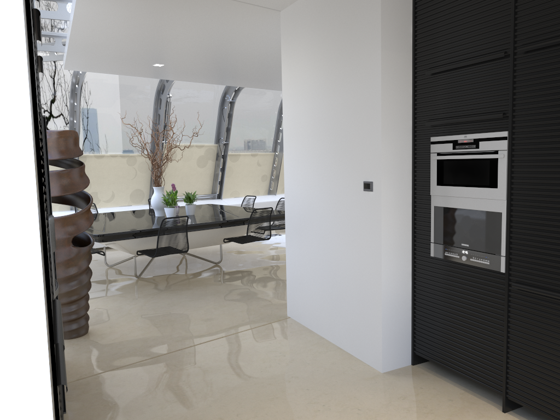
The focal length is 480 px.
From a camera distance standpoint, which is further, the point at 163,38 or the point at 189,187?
the point at 189,187

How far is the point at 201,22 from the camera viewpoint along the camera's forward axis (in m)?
4.78

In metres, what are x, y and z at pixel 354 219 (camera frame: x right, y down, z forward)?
(0.56, 0.07, 3.63)

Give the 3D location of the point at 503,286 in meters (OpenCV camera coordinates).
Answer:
(1.30, 0.44, 2.83)

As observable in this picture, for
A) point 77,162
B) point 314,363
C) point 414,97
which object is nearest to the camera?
point 414,97

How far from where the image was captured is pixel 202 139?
1016 centimetres

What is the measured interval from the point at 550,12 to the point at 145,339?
3.76m

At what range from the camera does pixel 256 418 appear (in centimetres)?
288

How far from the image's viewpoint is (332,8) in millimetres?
3726

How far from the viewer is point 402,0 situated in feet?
10.8

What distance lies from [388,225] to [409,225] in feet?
0.66

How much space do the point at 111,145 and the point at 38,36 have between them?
710 centimetres

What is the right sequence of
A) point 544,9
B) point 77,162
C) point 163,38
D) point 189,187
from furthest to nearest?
1. point 189,187
2. point 163,38
3. point 77,162
4. point 544,9

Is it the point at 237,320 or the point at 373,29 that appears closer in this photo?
the point at 373,29

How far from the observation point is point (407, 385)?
3254 mm

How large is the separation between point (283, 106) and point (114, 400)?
9.36 feet

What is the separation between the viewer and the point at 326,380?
3.35 metres

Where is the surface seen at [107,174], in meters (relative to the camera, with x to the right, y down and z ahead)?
(-3.22, -0.67, 9.05)

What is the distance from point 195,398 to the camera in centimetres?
314

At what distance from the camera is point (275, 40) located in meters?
5.58

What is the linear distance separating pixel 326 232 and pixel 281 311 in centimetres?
128

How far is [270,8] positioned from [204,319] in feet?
9.81

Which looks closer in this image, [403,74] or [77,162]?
[403,74]
